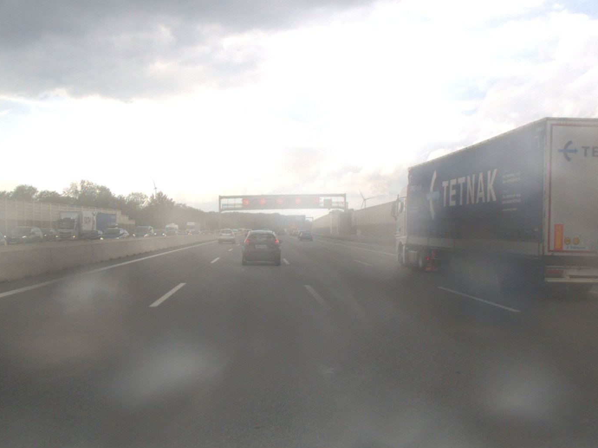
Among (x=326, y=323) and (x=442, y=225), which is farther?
(x=442, y=225)

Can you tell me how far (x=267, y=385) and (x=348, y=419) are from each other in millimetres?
1289

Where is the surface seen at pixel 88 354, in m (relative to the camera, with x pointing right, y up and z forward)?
(-2.58, -1.52, 8.47)

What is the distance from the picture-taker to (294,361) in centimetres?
815

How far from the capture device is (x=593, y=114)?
15.1m

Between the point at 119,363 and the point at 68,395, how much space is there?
1597mm

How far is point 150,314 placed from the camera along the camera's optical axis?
1228 cm

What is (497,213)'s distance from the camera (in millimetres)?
19347

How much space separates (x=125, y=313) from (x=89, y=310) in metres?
0.83

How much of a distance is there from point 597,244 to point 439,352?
7.97 m

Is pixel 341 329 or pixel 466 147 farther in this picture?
pixel 466 147

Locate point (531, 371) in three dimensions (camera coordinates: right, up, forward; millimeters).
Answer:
(2565, -1553, 7858)

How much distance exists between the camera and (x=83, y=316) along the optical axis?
11.9 m

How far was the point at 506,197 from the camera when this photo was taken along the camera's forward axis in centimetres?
1870

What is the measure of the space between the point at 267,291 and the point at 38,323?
7.18 metres

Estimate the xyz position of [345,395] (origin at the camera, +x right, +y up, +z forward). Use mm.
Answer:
(428, -1510, 6459)

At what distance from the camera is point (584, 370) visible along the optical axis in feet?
26.0

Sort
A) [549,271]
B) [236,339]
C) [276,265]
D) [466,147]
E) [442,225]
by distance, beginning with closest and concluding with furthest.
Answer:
1. [236,339]
2. [549,271]
3. [466,147]
4. [442,225]
5. [276,265]

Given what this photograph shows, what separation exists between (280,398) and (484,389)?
2.02 metres

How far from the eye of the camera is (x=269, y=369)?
7527 mm

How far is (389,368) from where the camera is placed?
7815 millimetres

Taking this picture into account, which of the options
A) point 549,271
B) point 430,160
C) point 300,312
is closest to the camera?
point 300,312

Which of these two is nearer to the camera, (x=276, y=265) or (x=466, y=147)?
(x=466, y=147)
